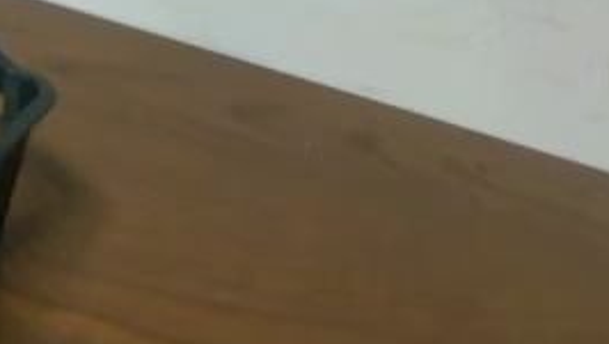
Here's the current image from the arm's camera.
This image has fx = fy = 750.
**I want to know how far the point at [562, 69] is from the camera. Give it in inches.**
24.6 in

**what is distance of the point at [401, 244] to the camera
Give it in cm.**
46.4 cm

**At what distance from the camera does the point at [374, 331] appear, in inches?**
15.2 in

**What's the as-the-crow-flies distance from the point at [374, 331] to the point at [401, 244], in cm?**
8.9 cm

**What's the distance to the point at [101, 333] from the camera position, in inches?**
12.9 in

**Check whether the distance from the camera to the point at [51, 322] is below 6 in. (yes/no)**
No

